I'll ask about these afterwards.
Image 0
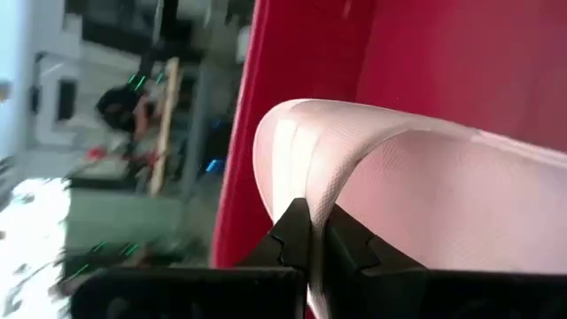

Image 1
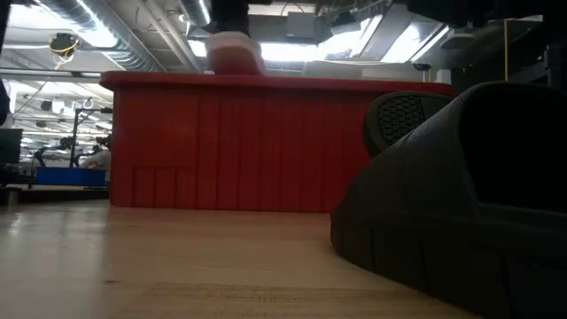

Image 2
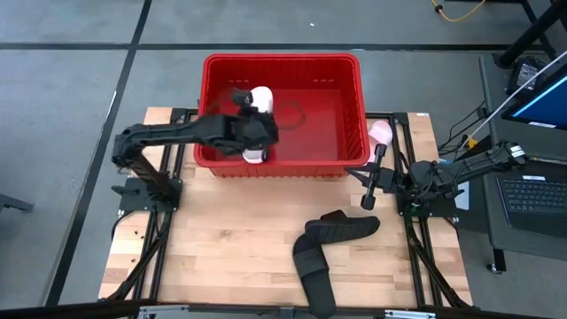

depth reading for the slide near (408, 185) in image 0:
0.13 m
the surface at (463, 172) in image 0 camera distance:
0.11 m
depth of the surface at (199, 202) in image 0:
3.99 m
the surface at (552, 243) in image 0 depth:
0.10 m
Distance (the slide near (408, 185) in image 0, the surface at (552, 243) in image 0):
0.05 m
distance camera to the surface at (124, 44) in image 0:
3.07 m
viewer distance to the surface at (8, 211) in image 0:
3.19 m
